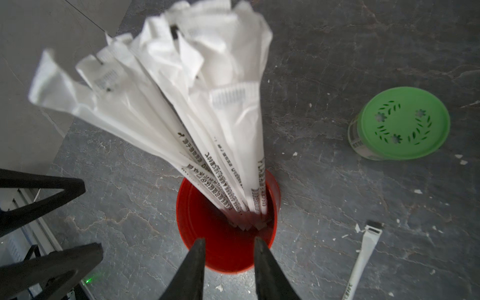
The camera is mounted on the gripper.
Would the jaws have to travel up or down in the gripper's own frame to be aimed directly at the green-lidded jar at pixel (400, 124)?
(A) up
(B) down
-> A
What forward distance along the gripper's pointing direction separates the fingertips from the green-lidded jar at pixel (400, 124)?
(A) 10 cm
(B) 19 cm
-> A
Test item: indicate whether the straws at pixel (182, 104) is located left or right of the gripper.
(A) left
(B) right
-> A
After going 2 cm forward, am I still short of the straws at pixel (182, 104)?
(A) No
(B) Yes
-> A
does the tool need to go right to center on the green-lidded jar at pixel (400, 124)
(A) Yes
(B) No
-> A
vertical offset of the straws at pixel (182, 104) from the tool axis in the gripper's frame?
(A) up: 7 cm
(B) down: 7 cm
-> A
